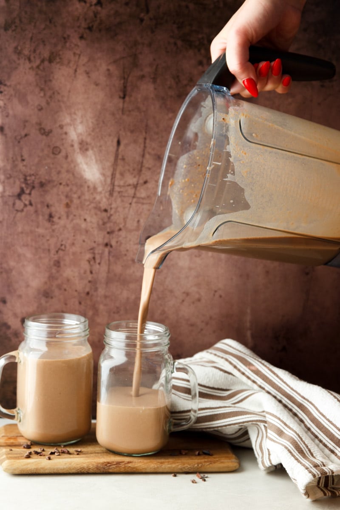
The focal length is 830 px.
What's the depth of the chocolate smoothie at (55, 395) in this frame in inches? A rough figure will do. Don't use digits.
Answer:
thirty-four inches
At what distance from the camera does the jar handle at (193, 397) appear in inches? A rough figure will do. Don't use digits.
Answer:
thirty-four inches
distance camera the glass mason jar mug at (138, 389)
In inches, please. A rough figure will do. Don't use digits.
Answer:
thirty-four inches
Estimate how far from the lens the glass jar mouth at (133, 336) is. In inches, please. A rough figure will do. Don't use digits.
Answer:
thirty-four inches
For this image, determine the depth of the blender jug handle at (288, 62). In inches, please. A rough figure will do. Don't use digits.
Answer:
thirty-three inches
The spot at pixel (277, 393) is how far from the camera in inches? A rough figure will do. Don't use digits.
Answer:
thirty-four inches
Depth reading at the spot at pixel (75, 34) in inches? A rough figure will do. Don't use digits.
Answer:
thirty-seven inches
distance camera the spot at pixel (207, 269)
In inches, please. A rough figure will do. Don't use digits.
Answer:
thirty-nine inches
